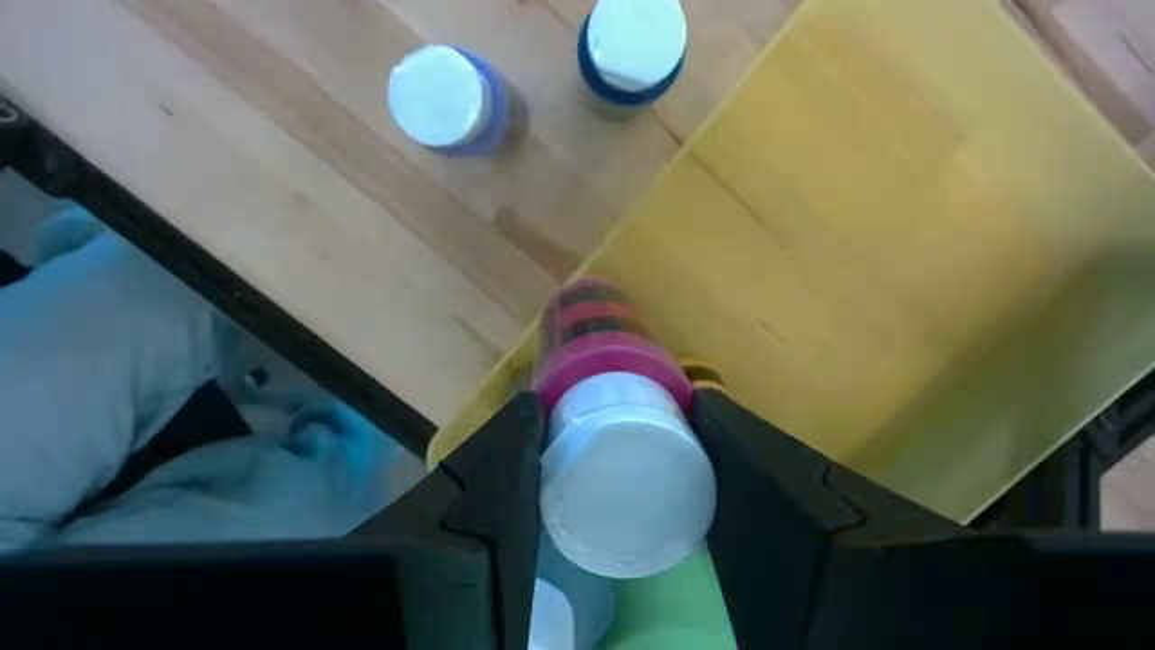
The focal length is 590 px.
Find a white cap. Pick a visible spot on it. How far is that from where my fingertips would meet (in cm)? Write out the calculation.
Where the fingertips would meet: pixel (631, 420), depth ≈ 10.9 cm
White cap: pixel (636, 35), depth ≈ 15.8 cm
Ahead = object depth − fingertip depth = 15.8 − 10.9 = 4.9 cm
Right of the fingertips ≈ 0.6 cm
Down from the fingertips ≈ -9.6 cm
Total distance = √(ahead² + right² + down²) = √(4.9² + 0.6² + (-9.6)²) = 10.8 cm
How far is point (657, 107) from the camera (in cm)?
25.6
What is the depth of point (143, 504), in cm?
58.0
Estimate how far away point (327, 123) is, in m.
0.261
